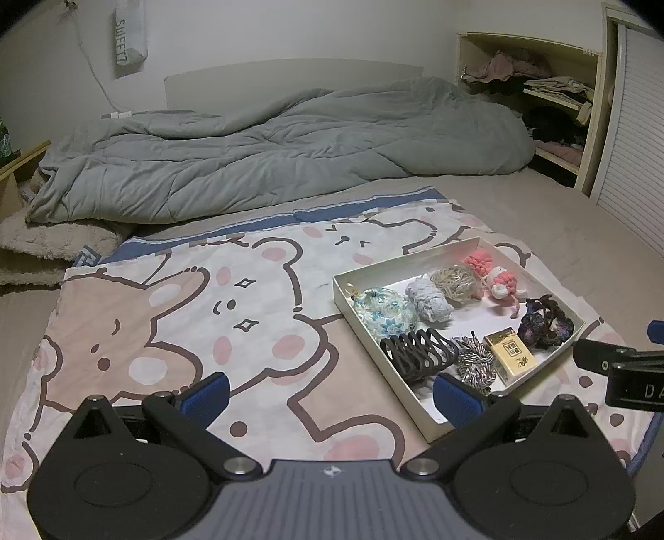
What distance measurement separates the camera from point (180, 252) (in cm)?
58.0

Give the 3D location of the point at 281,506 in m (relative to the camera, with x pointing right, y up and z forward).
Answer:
(-0.009, -0.038, 0.048)

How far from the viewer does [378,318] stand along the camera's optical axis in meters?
0.423

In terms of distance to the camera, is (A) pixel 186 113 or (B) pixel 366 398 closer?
(B) pixel 366 398

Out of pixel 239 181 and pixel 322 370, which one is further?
pixel 239 181

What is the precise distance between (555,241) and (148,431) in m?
0.890

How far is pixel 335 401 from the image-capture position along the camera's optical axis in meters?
0.356

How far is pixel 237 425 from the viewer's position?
332 millimetres

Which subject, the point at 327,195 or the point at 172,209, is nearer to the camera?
the point at 172,209

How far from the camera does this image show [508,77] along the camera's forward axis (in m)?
0.964

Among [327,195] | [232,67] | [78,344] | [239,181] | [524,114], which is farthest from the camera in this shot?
[524,114]

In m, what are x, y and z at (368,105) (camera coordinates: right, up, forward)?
(0.141, 0.752, 1.001)

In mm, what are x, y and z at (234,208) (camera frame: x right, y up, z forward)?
(-255, 248, 756)

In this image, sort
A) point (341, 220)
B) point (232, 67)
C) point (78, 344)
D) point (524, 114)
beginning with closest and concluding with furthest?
point (78, 344), point (341, 220), point (232, 67), point (524, 114)

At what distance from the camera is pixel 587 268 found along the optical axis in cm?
57.2

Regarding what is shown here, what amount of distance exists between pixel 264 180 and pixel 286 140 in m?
0.254

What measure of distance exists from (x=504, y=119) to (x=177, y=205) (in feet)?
4.068

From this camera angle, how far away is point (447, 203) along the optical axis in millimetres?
723

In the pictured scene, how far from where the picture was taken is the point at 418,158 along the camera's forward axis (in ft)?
2.927

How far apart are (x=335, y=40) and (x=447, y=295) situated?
4.074 ft

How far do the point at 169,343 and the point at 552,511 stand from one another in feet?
1.584

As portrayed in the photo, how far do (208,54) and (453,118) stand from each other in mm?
1017

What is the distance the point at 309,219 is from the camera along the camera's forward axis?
693mm
